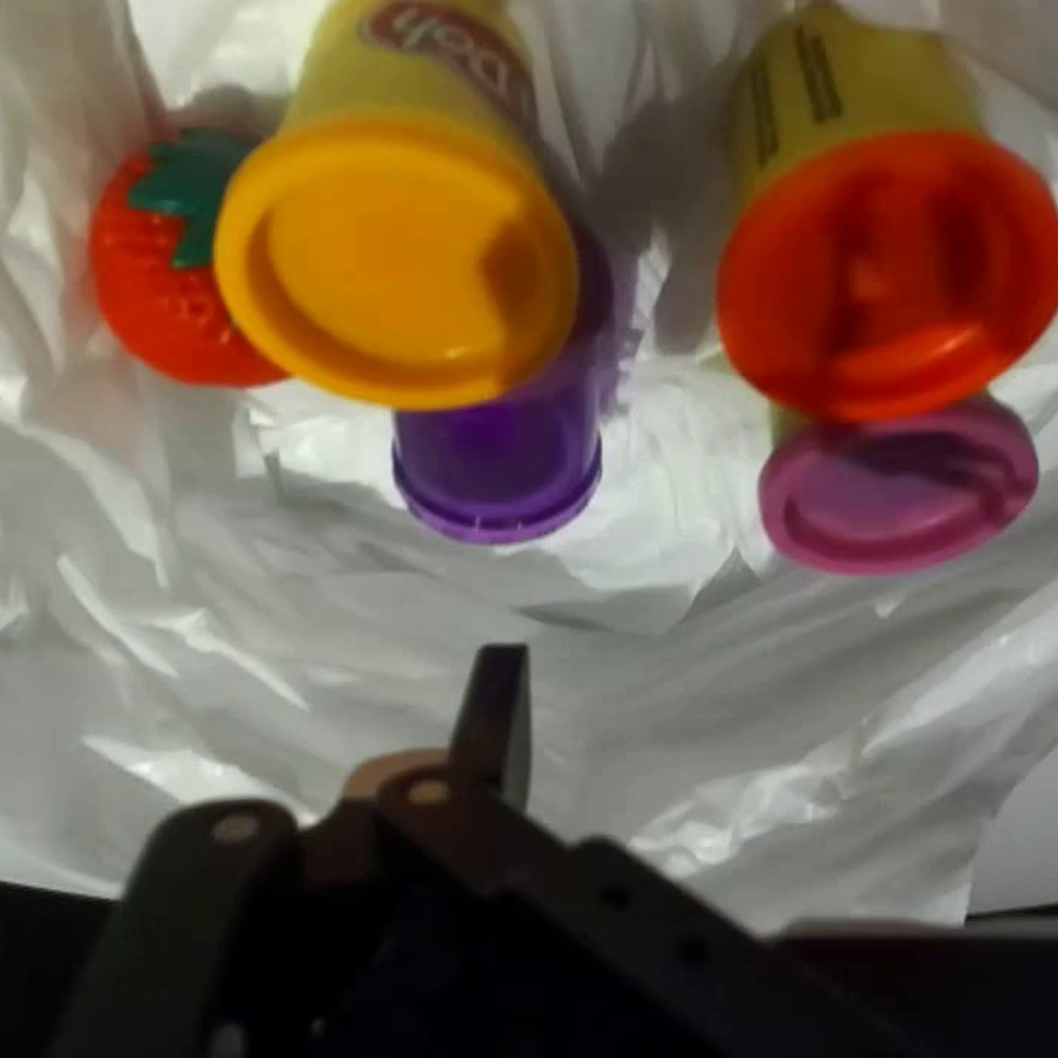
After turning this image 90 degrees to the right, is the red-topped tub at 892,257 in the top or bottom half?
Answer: bottom
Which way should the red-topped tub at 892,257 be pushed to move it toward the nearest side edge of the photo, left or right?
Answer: right
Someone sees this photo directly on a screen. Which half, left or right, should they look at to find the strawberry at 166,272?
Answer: left
